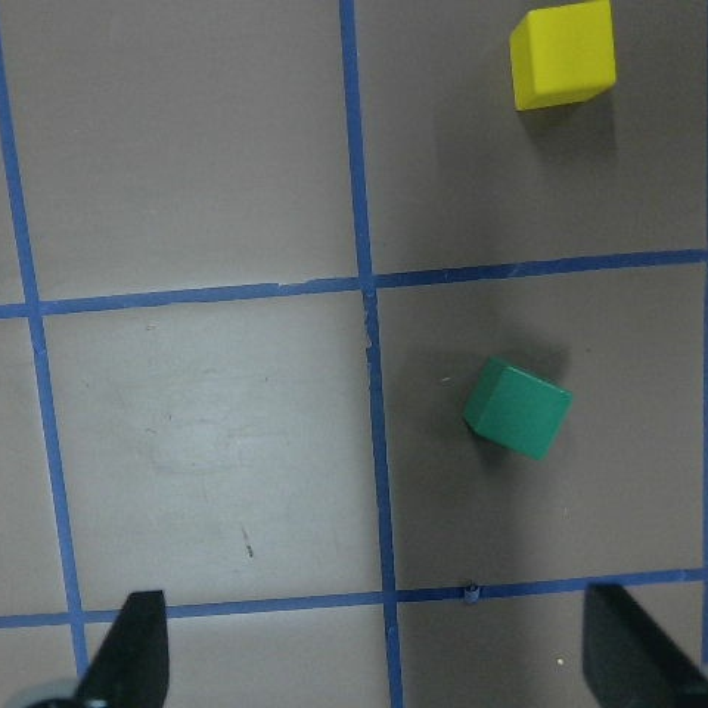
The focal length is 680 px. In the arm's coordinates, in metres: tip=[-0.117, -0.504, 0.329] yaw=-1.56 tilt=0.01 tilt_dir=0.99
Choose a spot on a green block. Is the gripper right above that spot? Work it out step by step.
Green block: pixel (514, 409)
Where the gripper would land: (342, 386)
Error right in the picture ~ 0.110 m
Error up in the picture ~ -0.010 m
Picture right, in the arm's axes = (cos(yaw), sin(yaw)) = (cos(-1.56), sin(-1.56)) = (0.011, -1.000)
Picture up, in the arm's axes = (-sin(yaw), cos(yaw)) = (1.000, 0.011)
Move = error right * picture right + error up * picture up = 0.110 * (0.011, -1.000) + (-0.010) * (1.000, 0.011) = (-0.009, -0.110) m
Target = tip + move = (-0.117, -0.504) + (-0.009, -0.110) = (-0.126, -0.614) m
Length of the move = sqrt((-0.009)**2 + (-0.110)**2) = 0.110 m
Lined up (within 0.02 m)? 0.110 >= 0.02, so no
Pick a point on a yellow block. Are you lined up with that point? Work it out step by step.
Yellow block: pixel (559, 44)
Where the gripper would land: (342, 386)
Error right in the picture ~ 0.134 m
Error up in the picture ~ 0.215 m
Picture right, in the arm's axes = (cos(yaw), sin(yaw)) = (cos(-1.56), sin(-1.56)) = (0.011, -1.000)
Picture up, in the arm's axes = (-sin(yaw), cos(yaw)) = (1.000, 0.011)
Move = error right * picture right + error up * picture up = 0.134 * (0.011, -1.000) + 0.215 * (1.000, 0.011) = (0.216, -0.132) m
Target = tip + move = (-0.117, -0.504) + (0.216, -0.132) = (0.099, -0.636) m
Length of the move = sqrt(0.216**2 + (-0.132)**2) = 0.253 m
Lined up (within 0.02 m)? 0.253 >= 0.02, so no
